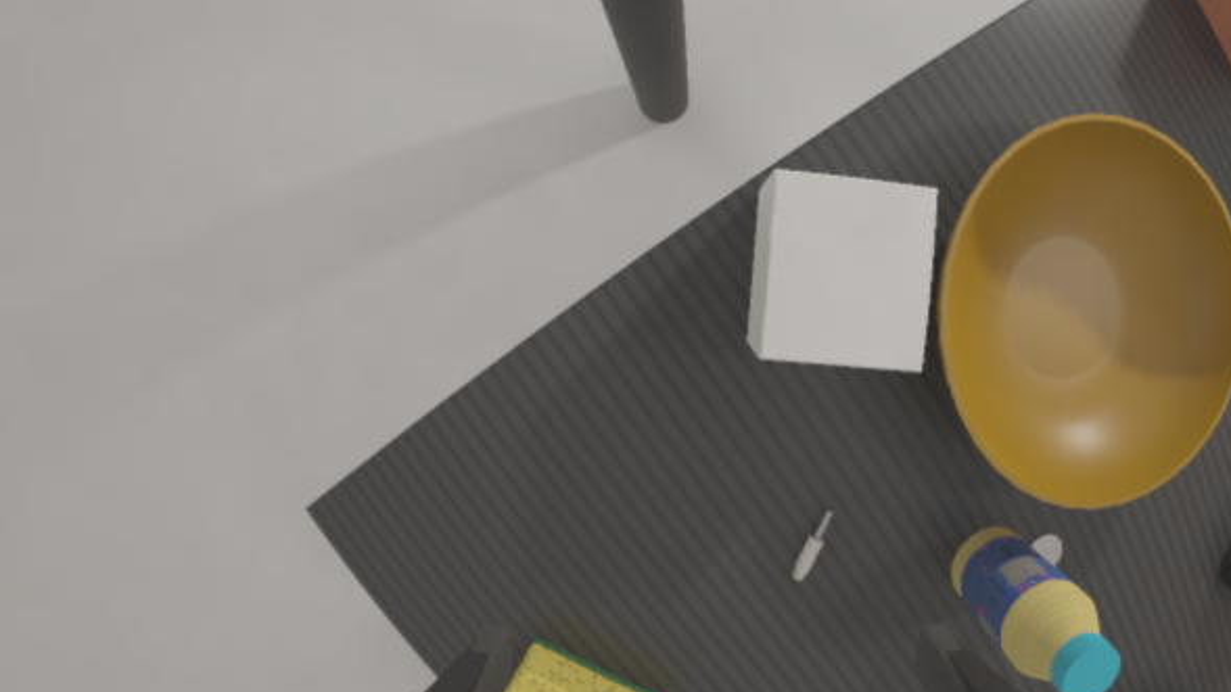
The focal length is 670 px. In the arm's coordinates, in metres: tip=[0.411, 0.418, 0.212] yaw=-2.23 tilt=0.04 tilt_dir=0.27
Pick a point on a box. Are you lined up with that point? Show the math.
Box: at (841, 270)
Spot straight below the gripper: (706, 428)
Gap right in the picture ≈ 0.052 m
Gap up in the picture ≈ 0.082 m
Picture right, in the arm's axes = (cos(yaw), sin(yaw)) = (cos(-2.23), sin(-2.23)) = (-0.612, -0.790)
Picture up, in the arm's axes = (-sin(yaw), cos(yaw)) = (0.790, -0.612)
Move = gap right · picture right + gap up · picture up = 0.052 · (-0.612, -0.790) + 0.082 · (0.790, -0.612) = (0.033, -0.091) m
New position = tip + move = (0.411, 0.418) + (0.033, -0.091) = (0.444, 0.327) m
Length of the move = √(0.033² + (-0.091)²) = 0.097 m
Lined up (within 0.02 m)? 0.097 ≥ 0.02, so no
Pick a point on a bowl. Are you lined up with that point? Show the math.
Bowl: at (1092, 310)
Spot straight below the gripper: (706, 428)
Gap right in the picture ≈ 0.215 m
Gap up in the picture ≈ 0.067 m
Picture right, in the arm's axes = (cos(yaw), sin(yaw)) = (cos(-2.23), sin(-2.23)) = (-0.612, -0.790)
Picture up, in the arm's axes = (-sin(yaw), cos(yaw)) = (0.790, -0.612)
Move = gap right · picture right + gap up · picture up = 0.215 · (-0.612, -0.790) + 0.067 · (0.790, -0.612) = (-0.079, -0.211) m
New position = tip + move = (0.411, 0.418) + (-0.079, -0.211) = (0.332, 0.207) m
Length of the move = √((-0.079)² + (-0.211)²) = 0.225 m
Lined up (within 0.02 m)? 0.225 ≥ 0.02, so no
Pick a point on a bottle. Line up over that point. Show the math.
Bottle: at (1035, 613)
Spot straight below the gripper: (706, 428)
Gap right in the picture ≈ 0.151 m
Gap up in the picture ≈ -0.066 m
Picture right, in the arm's axes = (cos(yaw), sin(yaw)) = (cos(-2.23), sin(-2.23)) = (-0.612, -0.790)
Picture up, in the arm's axes = (-sin(yaw), cos(yaw)) = (0.790, -0.612)
Move = gap right · picture right + gap up · picture up = 0.151 · (-0.612, -0.790) + (-0.066) · (0.790, -0.612) = (-0.145, -0.079) m
New position = tip + move = (0.411, 0.418) + (-0.145, -0.079) = (0.266, 0.339) m
Length of the move = √((-0.145)² + (-0.079)²) = 0.165 m
Lined up before moving (within 0.02 m)? 0.165 ≥ 0.02, so no
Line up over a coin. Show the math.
Coin: at (1048, 546)
Spot straight below the gripper: (706, 428)
Gap right in the picture ≈ 0.205 m
Gap up in the picture ≈ -0.072 m
Picture right, in the arm's axes = (cos(yaw), sin(yaw)) = (cos(-2.23), sin(-2.23)) = (-0.612, -0.790)
Picture up, in the arm's axes = (-sin(yaw), cos(yaw)) = (0.790, -0.612)
Move = gap right · picture right + gap up · picture up = 0.205 · (-0.612, -0.790) + (-0.072) · (0.790, -0.612) = (-0.182, -0.118) m
New position = tip + move = (0.411, 0.418) + (-0.182, -0.118) = (0.229, 0.300) m
Length of the move = √((-0.182)² + (-0.118)²) = 0.217 m
Lined up before moving (within 0.02 m)? 0.217 ≥ 0.02, so no
